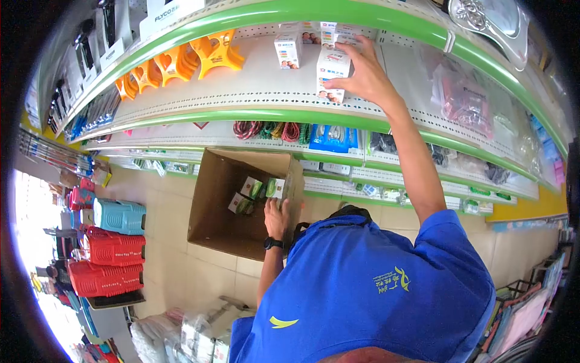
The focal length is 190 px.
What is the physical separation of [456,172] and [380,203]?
89.1 cm

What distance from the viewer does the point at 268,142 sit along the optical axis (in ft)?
2.535

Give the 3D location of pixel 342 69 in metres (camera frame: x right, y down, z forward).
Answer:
(0.085, -0.217, 0.289)

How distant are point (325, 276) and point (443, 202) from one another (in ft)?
0.925

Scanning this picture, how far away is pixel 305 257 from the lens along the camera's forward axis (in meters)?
0.378

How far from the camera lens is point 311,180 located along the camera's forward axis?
147.2cm

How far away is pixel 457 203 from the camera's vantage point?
140.8 cm

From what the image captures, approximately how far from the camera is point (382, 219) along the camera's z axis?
1.605 meters

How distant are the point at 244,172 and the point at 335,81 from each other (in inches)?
32.44

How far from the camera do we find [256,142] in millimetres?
776

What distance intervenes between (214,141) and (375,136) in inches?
28.47

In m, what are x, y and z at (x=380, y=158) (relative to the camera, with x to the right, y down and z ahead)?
(0.350, -0.115, 0.720)

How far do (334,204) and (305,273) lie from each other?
4.541ft

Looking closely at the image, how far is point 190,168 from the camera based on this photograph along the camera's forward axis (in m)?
1.774

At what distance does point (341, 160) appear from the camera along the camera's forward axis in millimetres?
733

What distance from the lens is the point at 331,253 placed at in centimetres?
34.2

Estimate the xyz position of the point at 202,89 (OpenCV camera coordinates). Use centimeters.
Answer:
(-29.8, -30.4, 47.2)
